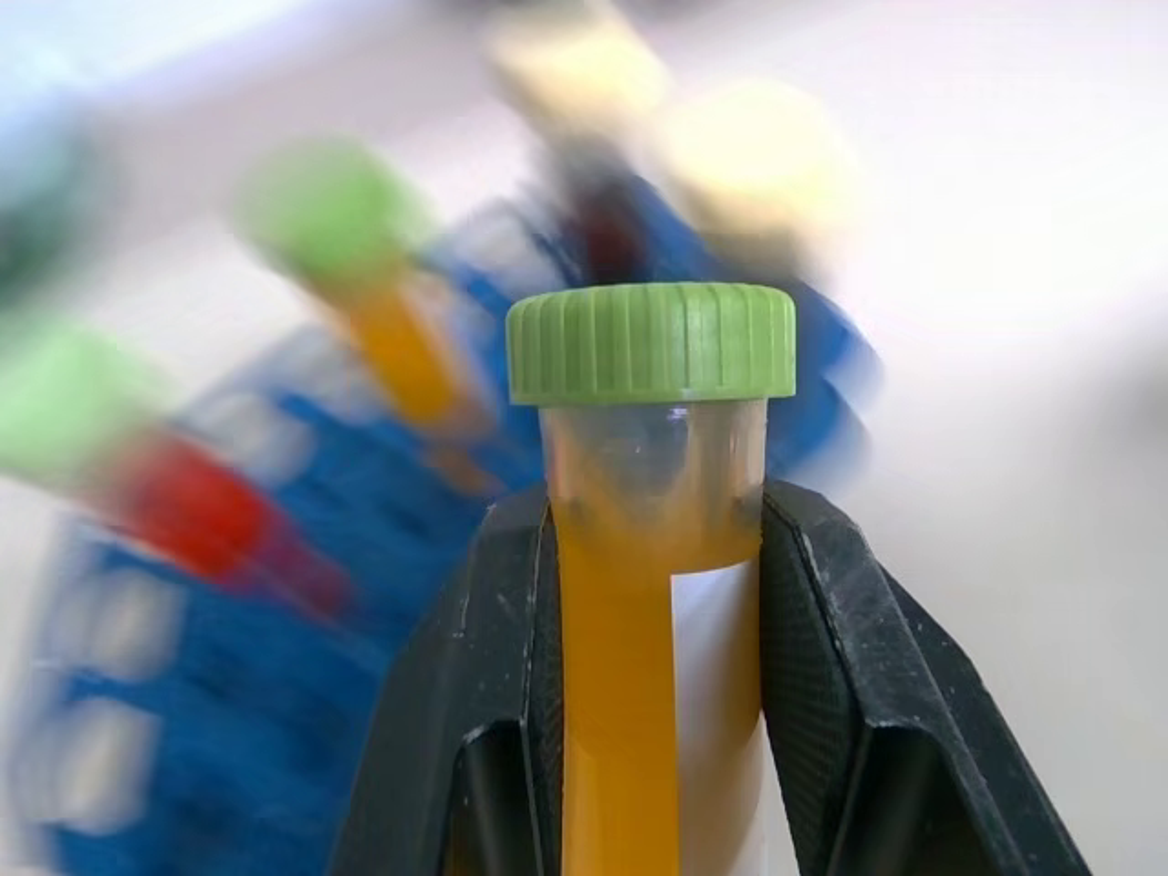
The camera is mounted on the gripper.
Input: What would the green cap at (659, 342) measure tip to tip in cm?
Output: approx. 3.2 centimetres
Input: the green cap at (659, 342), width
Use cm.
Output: approx. 1.2 centimetres
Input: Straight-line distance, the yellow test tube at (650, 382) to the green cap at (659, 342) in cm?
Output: approx. 0.4 centimetres
